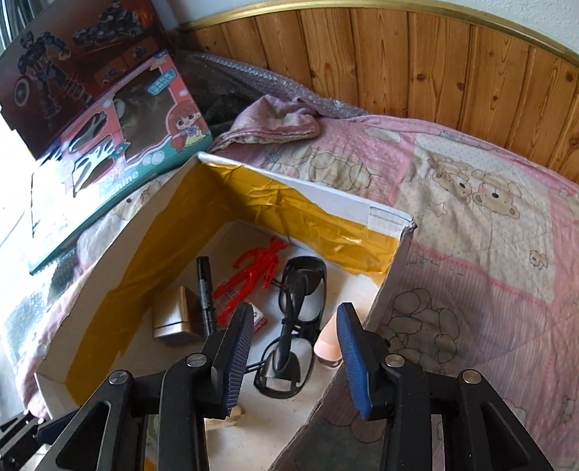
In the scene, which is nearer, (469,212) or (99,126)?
(469,212)

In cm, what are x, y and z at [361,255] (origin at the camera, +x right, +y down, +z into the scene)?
(6.6, 1.8, 23.6)

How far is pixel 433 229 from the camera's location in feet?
0.946

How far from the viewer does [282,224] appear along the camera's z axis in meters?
0.282

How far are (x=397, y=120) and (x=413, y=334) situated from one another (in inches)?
13.45

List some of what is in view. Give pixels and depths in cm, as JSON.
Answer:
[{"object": "honey-brown wooden wall panelling", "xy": [447, 67], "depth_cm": 28.5}]

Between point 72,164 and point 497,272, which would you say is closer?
point 497,272

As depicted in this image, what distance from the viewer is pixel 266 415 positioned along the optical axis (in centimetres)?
21.1

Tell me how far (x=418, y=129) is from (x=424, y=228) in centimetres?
19.4

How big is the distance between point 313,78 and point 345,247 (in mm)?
360

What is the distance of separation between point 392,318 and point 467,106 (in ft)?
1.128

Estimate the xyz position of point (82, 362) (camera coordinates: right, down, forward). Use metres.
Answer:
(-0.228, 0.137, 0.200)

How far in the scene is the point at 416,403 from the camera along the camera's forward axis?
0.177 ft

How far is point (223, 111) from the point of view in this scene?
49.9 cm

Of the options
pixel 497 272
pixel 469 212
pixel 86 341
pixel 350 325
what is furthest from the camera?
pixel 469 212

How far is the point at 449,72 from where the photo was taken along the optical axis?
289 mm

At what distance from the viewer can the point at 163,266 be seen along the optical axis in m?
0.277

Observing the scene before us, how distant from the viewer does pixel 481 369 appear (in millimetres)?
187
